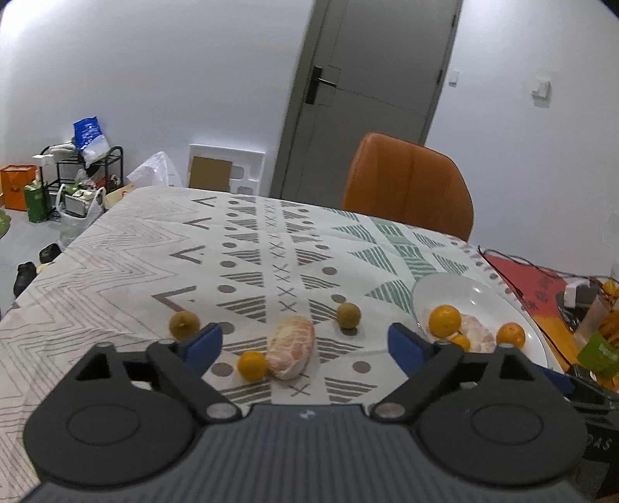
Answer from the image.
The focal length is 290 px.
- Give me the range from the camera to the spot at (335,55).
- approx. 134.7 cm
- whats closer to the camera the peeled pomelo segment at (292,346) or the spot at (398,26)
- the peeled pomelo segment at (292,346)
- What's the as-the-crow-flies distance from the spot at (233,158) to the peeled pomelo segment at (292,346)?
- approx. 157.3 cm
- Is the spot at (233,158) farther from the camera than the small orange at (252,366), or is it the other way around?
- the spot at (233,158)
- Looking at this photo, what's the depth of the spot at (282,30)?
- approx. 123.6 cm
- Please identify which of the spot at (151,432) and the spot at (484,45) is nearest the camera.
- the spot at (151,432)
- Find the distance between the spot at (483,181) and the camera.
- approx. 115.4 cm
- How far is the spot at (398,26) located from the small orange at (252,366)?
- approx. 189.8 cm
